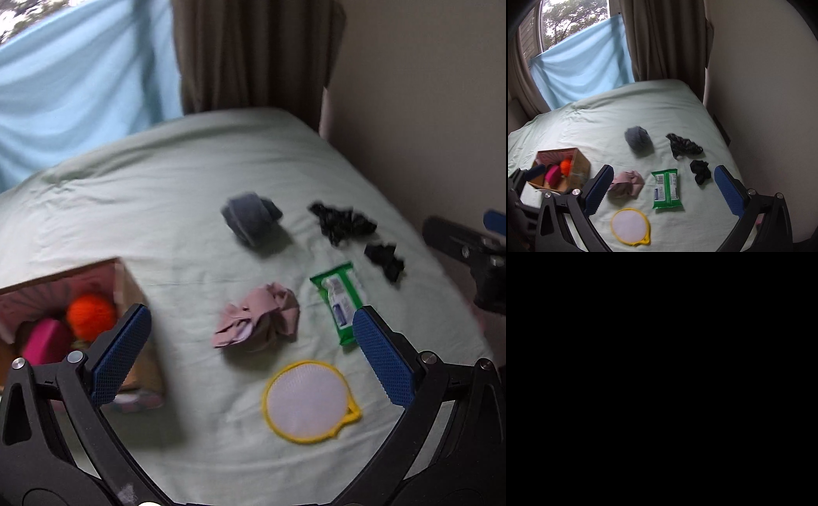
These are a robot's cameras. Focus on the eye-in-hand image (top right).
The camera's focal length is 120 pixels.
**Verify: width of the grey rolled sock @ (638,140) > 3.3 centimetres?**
yep

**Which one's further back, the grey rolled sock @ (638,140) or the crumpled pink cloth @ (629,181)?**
the grey rolled sock

